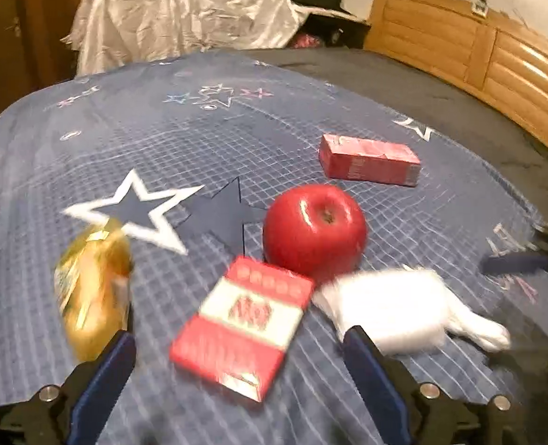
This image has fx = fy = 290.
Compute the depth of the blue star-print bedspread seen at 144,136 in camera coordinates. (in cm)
38.8cm
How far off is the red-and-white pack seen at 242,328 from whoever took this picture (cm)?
14.3cm
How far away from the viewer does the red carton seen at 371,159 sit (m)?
0.336m
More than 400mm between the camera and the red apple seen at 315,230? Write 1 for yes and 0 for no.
0
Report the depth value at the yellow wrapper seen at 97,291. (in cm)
14.7cm
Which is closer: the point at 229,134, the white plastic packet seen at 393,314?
The white plastic packet seen at 393,314
